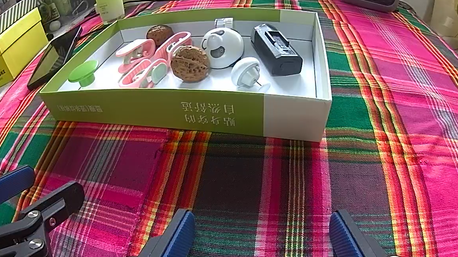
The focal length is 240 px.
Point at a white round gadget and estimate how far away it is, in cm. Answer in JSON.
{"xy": [245, 75], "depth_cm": 17.3}
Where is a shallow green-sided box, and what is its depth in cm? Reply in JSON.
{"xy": [293, 108], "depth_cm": 13.5}
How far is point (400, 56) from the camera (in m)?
0.23
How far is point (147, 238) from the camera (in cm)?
11.5
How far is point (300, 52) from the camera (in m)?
0.22
